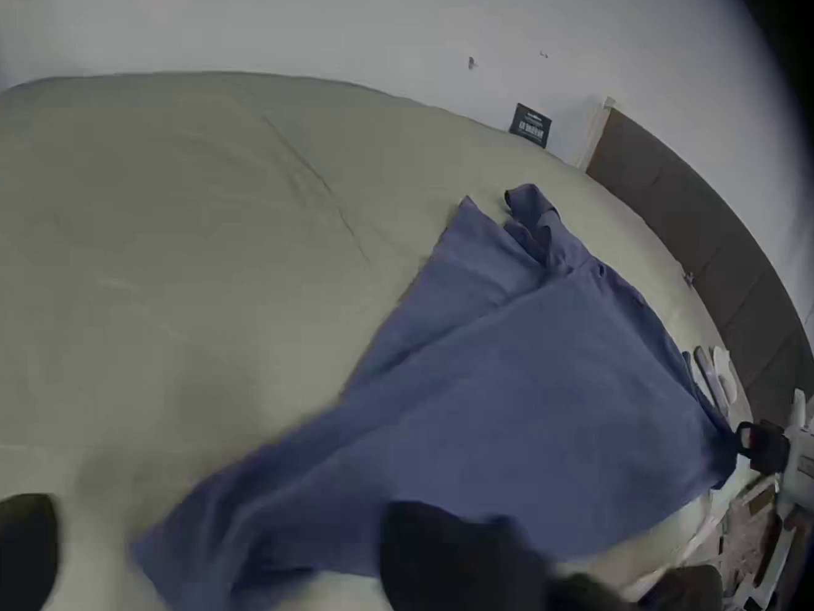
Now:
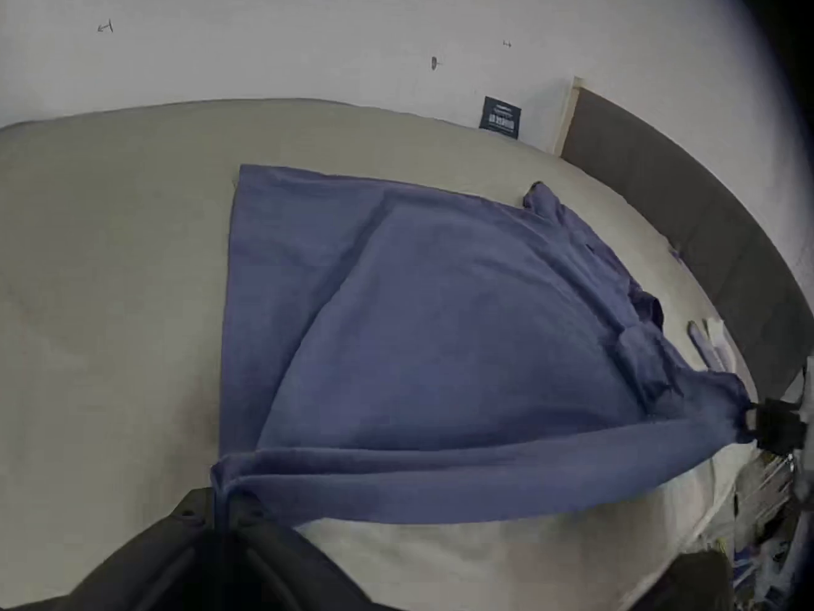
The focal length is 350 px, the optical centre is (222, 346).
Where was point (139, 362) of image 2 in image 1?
[182, 290]
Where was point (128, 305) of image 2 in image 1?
[172, 239]
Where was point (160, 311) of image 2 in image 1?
[205, 247]
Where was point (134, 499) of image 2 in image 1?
[172, 419]
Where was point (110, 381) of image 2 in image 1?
[152, 306]
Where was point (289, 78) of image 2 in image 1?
[327, 60]
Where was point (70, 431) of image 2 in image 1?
[108, 350]
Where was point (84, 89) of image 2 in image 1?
[120, 49]
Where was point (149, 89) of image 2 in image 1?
[186, 56]
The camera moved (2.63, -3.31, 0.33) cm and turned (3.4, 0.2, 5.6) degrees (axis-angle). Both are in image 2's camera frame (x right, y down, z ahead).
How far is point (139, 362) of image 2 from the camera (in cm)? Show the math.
Match in image 1: (182, 290)
Lens distortion: small
With the camera's turn undone = (182, 290) rotated by (-3.4, -0.2, -5.6) degrees = (177, 315)
Parallax in y = 315 - 362 = -47 px
Pixels from centre = 315 - 346 = -31 px
Depth = (focal length * move down - pixels from centre * move ahead) / parallax = (350 * (-3.31) - (-31) * 0.33) / (-47) = (-1158.5 - (-10.23)) / (-47) = -1148.27 / (-47) = 24.4 cm
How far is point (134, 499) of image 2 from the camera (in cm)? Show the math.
Match in image 1: (172, 419)
Lens distortion: too large to triangulate
Depth: about 18.2 cm
